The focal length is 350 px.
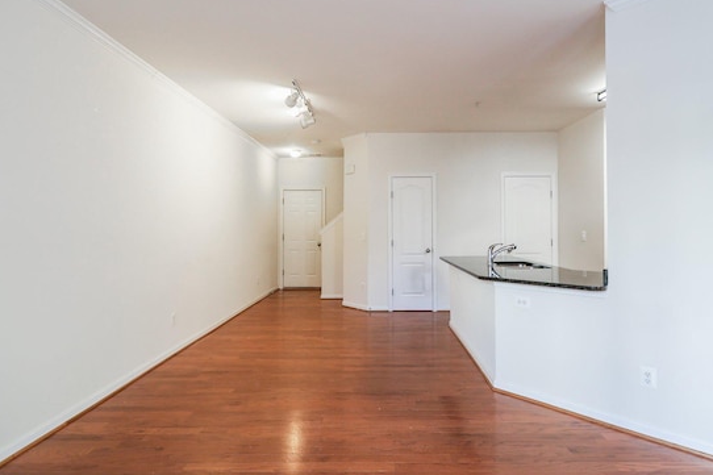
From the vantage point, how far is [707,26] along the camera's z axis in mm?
1802

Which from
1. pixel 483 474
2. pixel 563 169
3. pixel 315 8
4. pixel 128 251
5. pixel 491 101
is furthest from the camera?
pixel 563 169

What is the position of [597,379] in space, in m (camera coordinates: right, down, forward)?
(1.60, 0.94, 2.23)

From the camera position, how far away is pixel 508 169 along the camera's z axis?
17.0 ft

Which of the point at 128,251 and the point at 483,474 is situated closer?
the point at 483,474

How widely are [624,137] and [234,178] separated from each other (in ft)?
14.9

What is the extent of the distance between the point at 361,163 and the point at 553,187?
2975mm

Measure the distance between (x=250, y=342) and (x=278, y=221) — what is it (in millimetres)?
3698

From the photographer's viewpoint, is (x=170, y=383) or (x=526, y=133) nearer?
(x=170, y=383)

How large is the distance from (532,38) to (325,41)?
1.58m

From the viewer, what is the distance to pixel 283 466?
6.22 ft

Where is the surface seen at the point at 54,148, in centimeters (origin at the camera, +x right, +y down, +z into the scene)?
(-189, -57, 229)

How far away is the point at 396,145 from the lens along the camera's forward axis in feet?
17.3

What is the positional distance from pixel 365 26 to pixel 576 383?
2.89m

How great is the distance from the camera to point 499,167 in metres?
5.18

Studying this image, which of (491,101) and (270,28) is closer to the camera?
(270,28)

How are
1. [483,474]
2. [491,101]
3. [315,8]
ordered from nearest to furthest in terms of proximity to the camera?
[483,474] → [315,8] → [491,101]

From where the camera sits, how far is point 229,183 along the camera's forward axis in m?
4.89

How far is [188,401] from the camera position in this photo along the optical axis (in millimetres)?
2653

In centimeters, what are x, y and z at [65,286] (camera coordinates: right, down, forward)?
(-187, 31, 237)

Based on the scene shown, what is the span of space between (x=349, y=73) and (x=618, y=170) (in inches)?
91.1

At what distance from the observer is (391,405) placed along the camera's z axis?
250 centimetres

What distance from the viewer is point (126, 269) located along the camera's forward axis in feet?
9.62
